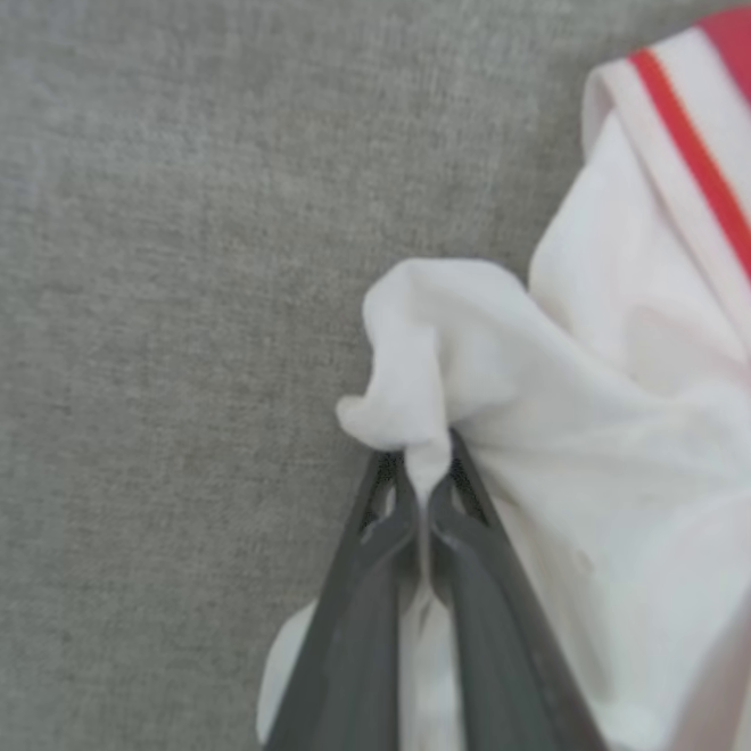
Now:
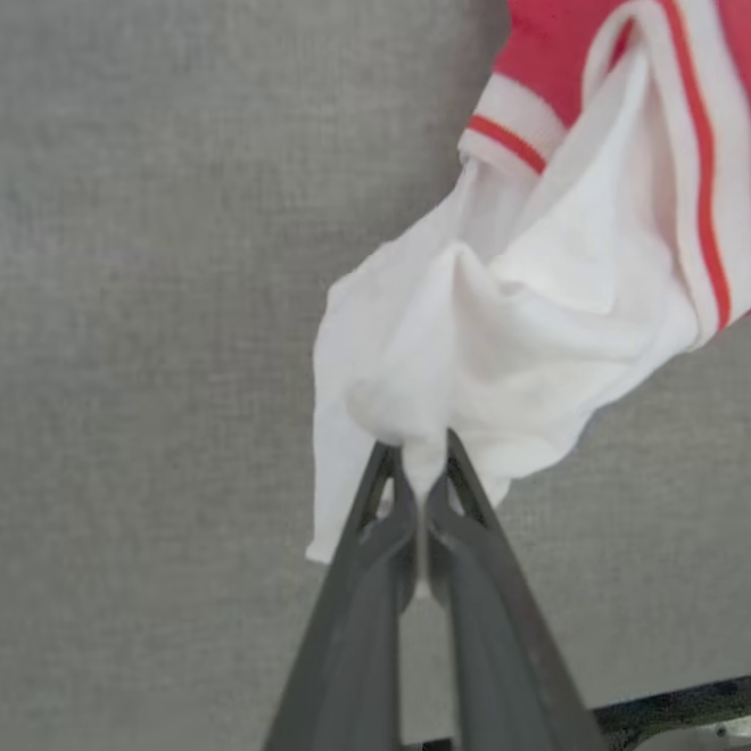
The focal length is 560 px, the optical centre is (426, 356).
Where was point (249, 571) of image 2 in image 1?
out of view
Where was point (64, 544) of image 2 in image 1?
out of view
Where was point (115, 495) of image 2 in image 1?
out of view
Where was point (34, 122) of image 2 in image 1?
[205, 553]
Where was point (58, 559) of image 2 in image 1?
out of view
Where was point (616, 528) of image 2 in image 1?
out of view
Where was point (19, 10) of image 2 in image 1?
[215, 389]
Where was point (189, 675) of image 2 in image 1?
out of view
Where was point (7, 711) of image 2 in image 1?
out of view
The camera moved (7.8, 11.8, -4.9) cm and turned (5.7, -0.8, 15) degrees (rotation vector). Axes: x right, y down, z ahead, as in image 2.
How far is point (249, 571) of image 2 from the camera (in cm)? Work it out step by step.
Same point in image 1: out of view, so can't triangulate
Estimated depth ~ 16.1 cm
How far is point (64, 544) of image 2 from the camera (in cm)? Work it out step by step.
Same point in image 1: out of view, so can't triangulate
Estimated depth ~ 15.7 cm
